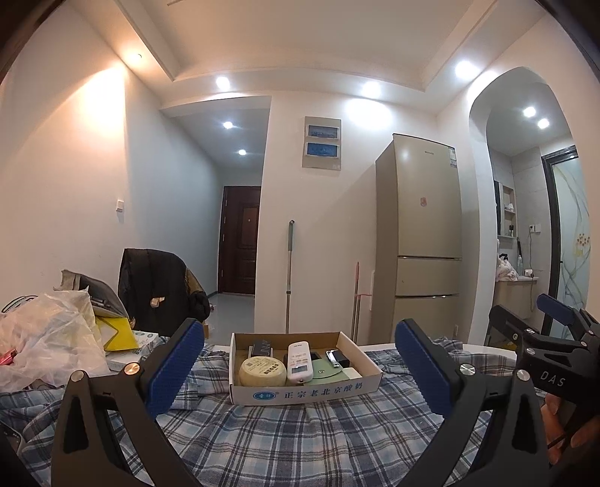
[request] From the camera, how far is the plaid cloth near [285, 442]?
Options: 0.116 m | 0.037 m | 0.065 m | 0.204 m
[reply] 0.204 m
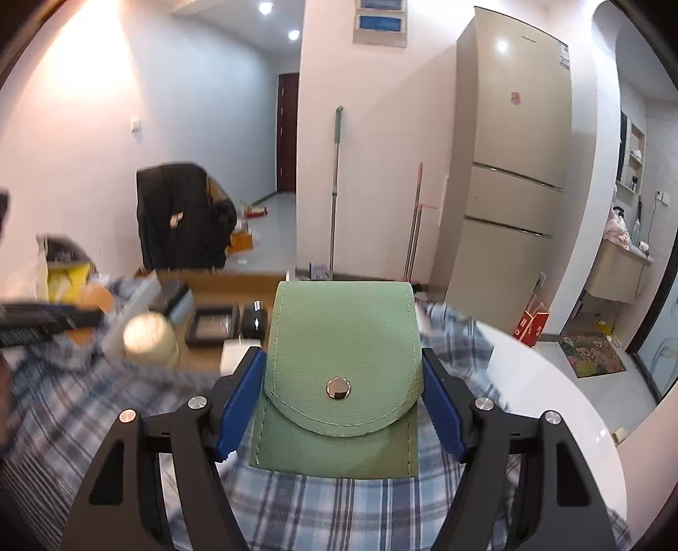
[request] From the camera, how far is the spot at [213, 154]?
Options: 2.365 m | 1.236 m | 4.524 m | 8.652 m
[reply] 2.365 m
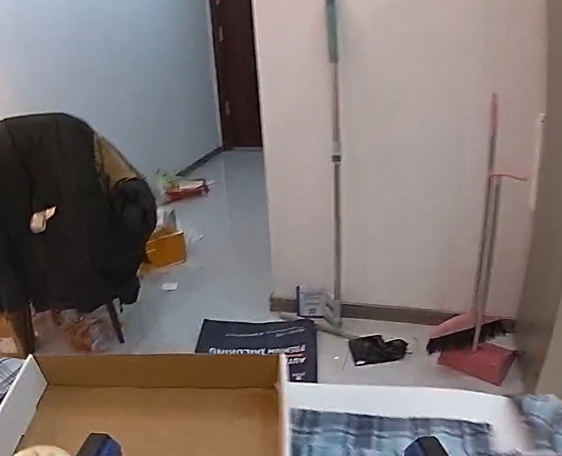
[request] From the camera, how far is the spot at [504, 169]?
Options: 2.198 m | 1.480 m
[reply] 1.480 m
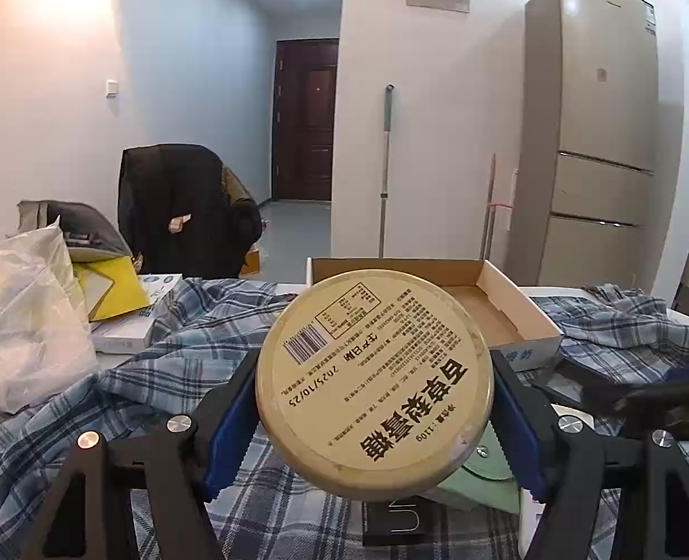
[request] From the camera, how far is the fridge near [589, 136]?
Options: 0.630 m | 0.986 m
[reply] 0.986 m
